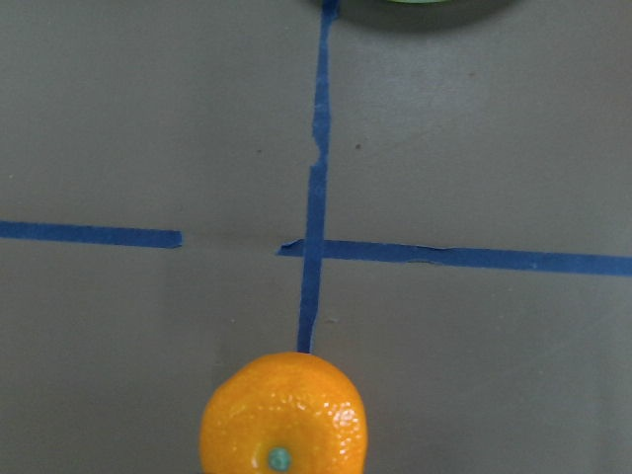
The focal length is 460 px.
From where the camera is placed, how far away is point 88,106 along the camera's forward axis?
0.876 feet

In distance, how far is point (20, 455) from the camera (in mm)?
242

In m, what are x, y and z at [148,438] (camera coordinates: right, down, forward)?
(-0.088, 0.106, 0.238)

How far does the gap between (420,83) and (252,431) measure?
7.74 inches

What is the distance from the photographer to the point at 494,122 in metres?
0.249

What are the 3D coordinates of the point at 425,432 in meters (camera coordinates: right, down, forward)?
(0.054, 0.099, 0.229)

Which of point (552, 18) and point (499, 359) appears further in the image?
point (552, 18)

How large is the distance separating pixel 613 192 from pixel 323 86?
0.165 metres

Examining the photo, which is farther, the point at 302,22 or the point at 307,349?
the point at 302,22

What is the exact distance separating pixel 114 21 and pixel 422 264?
0.757ft

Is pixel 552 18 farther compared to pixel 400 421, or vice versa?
pixel 552 18

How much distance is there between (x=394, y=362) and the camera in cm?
23.5

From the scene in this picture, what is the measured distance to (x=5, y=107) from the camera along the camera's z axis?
0.271m

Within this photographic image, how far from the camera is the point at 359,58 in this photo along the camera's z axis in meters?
0.259

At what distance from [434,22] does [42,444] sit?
31.6 cm

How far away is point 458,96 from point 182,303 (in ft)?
0.621

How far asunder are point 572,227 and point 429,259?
7.6 centimetres

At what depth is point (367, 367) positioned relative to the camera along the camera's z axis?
23.6cm

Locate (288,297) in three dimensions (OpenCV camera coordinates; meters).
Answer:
(-0.015, 0.033, 0.243)

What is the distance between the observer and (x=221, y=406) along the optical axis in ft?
0.619

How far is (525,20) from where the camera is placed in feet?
0.838
